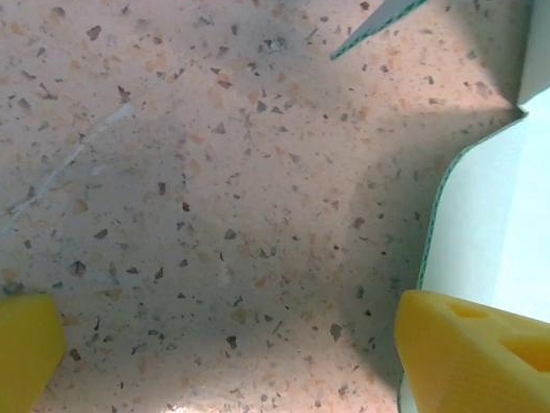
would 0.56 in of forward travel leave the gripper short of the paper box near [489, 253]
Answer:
Yes
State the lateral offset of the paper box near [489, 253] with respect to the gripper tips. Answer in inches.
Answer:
Right by 3.0 in
